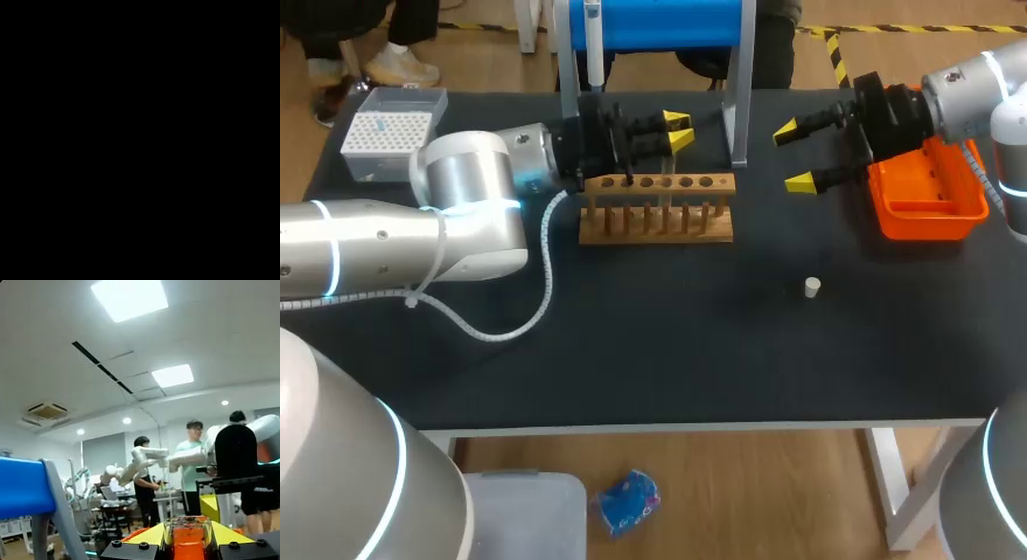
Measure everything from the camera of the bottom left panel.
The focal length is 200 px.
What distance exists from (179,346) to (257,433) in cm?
238.4

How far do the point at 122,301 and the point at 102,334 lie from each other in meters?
0.58

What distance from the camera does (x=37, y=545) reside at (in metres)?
0.24

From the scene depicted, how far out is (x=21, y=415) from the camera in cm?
399.5

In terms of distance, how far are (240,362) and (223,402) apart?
1.50 m

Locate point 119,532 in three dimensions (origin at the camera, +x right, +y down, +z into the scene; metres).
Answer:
(-0.324, 1.403, 2.309)

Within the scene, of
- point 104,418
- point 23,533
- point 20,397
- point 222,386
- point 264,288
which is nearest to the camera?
point 264,288

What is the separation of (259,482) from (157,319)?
2174 mm

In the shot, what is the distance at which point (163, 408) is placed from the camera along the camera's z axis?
14.585ft

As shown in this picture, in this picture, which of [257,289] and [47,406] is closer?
[257,289]

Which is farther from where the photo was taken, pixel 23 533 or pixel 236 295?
pixel 23 533

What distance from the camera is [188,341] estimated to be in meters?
2.46

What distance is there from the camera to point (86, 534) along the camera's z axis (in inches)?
93.85

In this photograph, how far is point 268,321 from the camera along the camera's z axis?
1.93 metres

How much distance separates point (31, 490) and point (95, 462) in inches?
241.31

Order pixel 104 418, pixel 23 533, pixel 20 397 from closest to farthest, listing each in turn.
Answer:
pixel 23 533
pixel 20 397
pixel 104 418

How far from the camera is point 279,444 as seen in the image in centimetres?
38.1

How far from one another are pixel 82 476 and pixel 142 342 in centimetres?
232.3

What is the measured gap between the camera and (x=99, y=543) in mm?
2151

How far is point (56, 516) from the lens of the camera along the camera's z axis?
228mm

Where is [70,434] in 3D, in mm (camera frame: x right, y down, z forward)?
(-2008, 367, 5607)

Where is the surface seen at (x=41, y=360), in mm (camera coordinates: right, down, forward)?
(-1363, -831, 2462)

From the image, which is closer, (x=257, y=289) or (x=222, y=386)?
(x=257, y=289)
